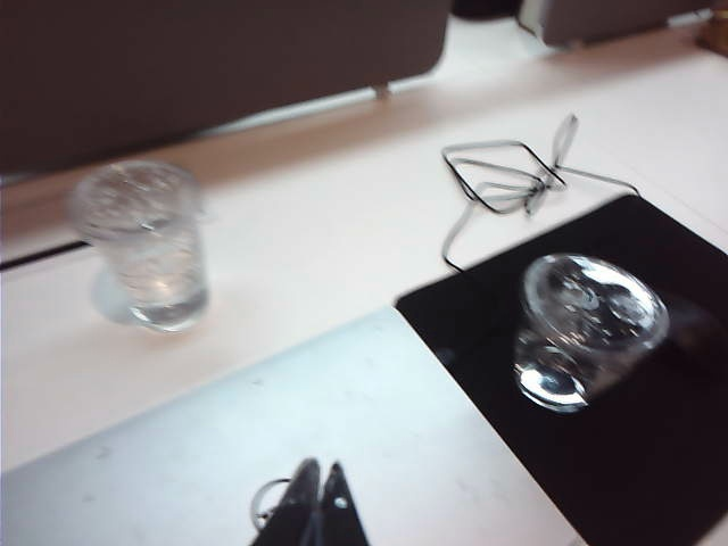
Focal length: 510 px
### In the actual world, the spot at pixel (x=218, y=353) is how far from the coffee cup at (x=585, y=330)?
A. 30 cm B. 20 cm
A.

### Give an estimate of the distance between the spot at pixel (x=288, y=24) and the spot at pixel (x=482, y=56).
A. 66 cm B. 108 cm C. 41 cm
C.

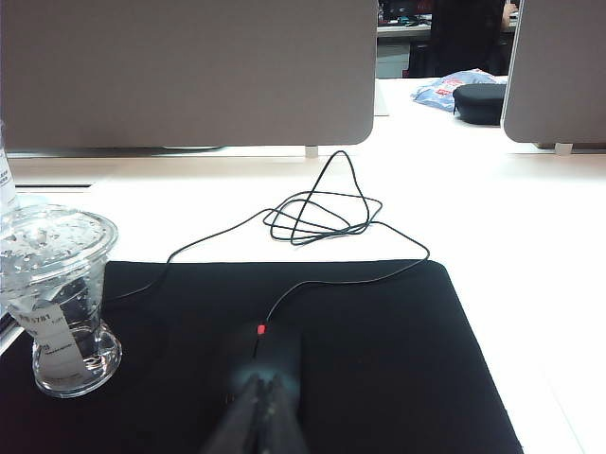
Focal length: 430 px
### In the actual world, the coffee cup at (x=62, y=299) is how far from the mouse at (x=264, y=354)?
A. 12 cm B. 8 cm
A.

### Give an estimate of the distance between the spot at pixel (x=313, y=37) and the spot at pixel (x=158, y=343).
A. 26 cm B. 49 cm C. 7 cm D. 13 cm
B.

